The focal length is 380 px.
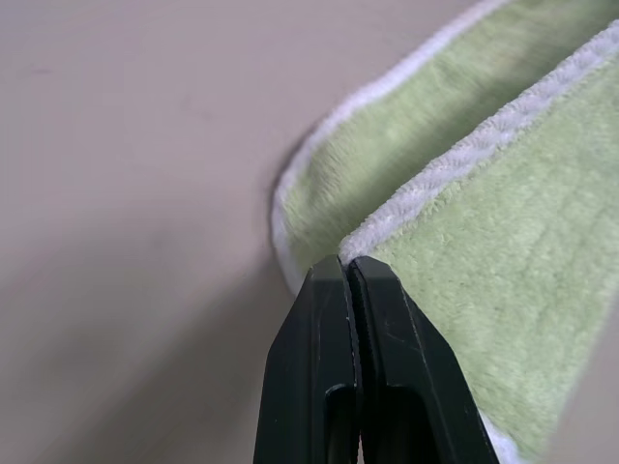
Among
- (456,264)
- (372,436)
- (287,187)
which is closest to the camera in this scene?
(372,436)

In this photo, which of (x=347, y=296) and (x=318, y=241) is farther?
(x=318, y=241)

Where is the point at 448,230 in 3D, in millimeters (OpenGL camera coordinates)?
(42, 1, -118)

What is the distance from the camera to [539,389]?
0.110m

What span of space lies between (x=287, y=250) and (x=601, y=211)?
0.377 feet

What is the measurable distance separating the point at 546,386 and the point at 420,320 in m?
0.071

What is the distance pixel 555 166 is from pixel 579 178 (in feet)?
0.034

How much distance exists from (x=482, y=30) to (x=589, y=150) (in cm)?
11.5

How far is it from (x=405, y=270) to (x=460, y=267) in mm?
19

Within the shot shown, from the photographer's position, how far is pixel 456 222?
0.393 feet

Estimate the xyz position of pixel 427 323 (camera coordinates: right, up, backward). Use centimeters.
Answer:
(2.1, -1.6, -6.9)

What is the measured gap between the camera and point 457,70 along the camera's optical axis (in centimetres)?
20.1

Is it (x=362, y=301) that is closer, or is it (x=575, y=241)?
(x=362, y=301)

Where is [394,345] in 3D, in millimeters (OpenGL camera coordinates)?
(14, -19, -64)

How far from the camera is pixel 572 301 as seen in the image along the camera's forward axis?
0.401ft

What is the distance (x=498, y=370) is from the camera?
10.9cm

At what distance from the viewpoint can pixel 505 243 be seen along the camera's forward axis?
12.3cm

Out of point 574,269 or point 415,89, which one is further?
point 415,89

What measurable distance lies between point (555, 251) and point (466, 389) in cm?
9.1

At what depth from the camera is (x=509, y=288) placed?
0.388 ft

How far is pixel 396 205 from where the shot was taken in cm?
11.3

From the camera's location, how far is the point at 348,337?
0.065 metres

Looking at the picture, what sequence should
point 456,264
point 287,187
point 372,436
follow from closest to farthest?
point 372,436 < point 456,264 < point 287,187
